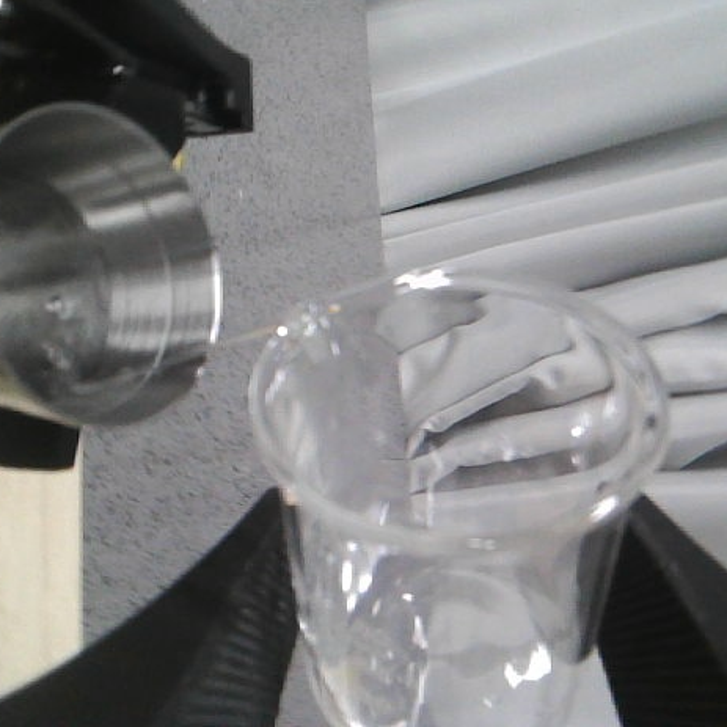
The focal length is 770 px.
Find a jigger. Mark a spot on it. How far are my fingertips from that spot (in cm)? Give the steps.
Where the fingertips would meet: at (464, 542), depth ≈ 11.7 cm
Jigger: at (85, 314), depth ≈ 11.8 cm
Forward = object depth − fingertip depth = 11.8 − 11.7 = 0.1 cm
Right of the fingertips ≈ -5.8 cm
Down from the fingertips ≈ -3.5 cm
Total distance = √(forward² + right² + down²) = √(0.1² + (-5.8)² + (-3.5)²) = 6.8 cm
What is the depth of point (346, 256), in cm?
57.1
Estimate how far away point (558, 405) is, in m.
0.160
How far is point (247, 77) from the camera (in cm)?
18.6
